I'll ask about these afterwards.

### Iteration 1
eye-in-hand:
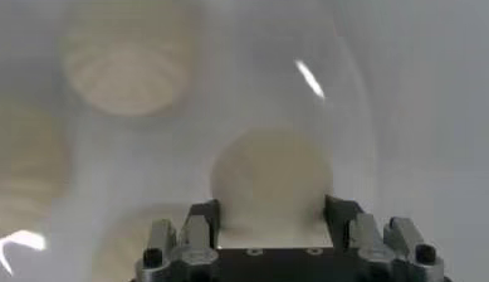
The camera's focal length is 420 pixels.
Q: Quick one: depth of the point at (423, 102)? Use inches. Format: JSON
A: {"estimate_in": 13.1}
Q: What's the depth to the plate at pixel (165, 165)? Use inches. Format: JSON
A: {"estimate_in": 10.8}

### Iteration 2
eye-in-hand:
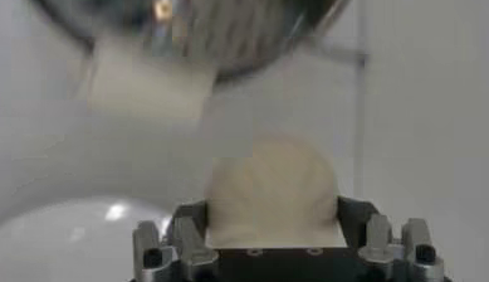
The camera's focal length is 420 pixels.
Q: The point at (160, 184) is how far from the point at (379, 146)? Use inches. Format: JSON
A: {"estimate_in": 12.8}
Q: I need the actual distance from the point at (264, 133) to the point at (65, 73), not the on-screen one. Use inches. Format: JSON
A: {"estimate_in": 9.7}
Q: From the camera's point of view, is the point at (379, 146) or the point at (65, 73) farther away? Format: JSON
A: {"estimate": "point at (379, 146)"}

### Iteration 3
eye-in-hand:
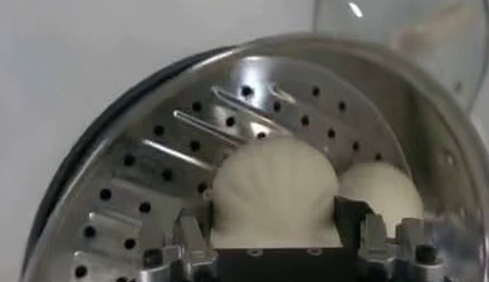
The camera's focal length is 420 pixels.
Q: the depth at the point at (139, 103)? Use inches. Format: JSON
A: {"estimate_in": 9.0}
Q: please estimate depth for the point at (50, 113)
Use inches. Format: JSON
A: {"estimate_in": 14.4}
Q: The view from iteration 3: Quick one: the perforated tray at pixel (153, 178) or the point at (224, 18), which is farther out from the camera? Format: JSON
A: {"estimate": "point at (224, 18)"}
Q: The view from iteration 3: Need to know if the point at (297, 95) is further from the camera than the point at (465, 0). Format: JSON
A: {"estimate": false}

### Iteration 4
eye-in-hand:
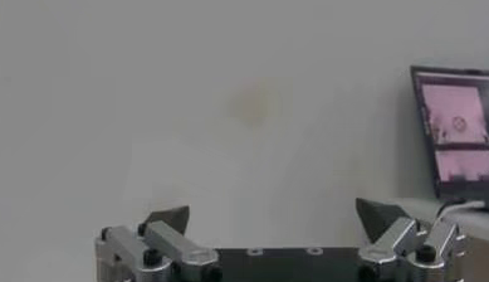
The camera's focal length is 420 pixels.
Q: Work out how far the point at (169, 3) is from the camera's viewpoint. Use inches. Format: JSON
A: {"estimate_in": 28.2}
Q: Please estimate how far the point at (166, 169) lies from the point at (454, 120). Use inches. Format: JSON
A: {"estimate_in": 21.6}
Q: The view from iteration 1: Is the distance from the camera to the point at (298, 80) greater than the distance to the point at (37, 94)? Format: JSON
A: {"estimate": true}
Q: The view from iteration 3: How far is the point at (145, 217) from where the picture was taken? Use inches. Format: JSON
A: {"estimate_in": 10.2}
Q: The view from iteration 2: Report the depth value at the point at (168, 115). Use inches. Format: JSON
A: {"estimate_in": 11.7}
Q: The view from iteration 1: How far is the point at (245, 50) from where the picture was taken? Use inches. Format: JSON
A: {"estimate_in": 11.0}
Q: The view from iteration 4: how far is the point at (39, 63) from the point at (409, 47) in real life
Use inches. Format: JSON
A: {"estimate_in": 27.4}
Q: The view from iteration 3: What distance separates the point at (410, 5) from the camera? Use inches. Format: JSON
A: {"estimate_in": 20.1}
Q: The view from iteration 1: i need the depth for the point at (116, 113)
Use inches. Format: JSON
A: {"estimate_in": 10.3}
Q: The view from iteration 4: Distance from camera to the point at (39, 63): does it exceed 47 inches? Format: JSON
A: {"estimate": false}
